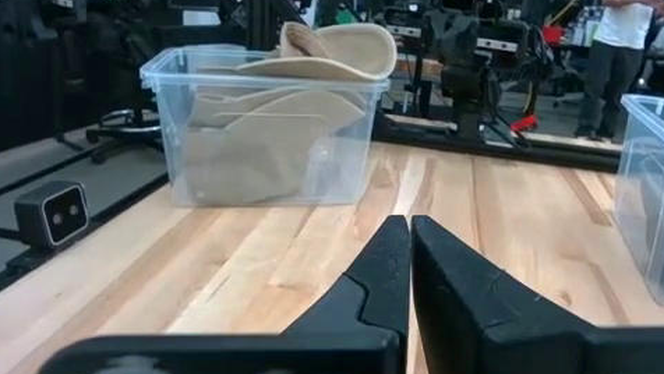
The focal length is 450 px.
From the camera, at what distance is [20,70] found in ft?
9.117

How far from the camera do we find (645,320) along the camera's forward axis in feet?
1.208

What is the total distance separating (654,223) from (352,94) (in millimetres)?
329

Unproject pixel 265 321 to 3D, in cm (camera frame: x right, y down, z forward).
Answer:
(-4.9, 10.2, 35.6)

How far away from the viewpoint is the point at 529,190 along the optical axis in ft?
2.008

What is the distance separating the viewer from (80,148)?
10.294 feet

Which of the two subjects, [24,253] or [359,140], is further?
[359,140]

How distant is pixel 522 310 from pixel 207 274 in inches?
14.83

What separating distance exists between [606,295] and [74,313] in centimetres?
44.6

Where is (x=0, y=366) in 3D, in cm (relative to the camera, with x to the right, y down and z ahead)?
(-20.9, 11.3, 31.2)

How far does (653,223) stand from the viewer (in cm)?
42.2

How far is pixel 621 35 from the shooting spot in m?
3.170

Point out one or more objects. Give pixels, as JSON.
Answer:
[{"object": "transparent bin", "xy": [232, 90]}]

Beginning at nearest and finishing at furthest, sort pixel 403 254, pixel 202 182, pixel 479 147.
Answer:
pixel 403 254 → pixel 202 182 → pixel 479 147

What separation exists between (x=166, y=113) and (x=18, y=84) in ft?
9.507

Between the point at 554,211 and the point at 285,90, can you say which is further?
the point at 554,211

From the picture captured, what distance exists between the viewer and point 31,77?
2.862 metres

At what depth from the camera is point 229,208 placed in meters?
0.522
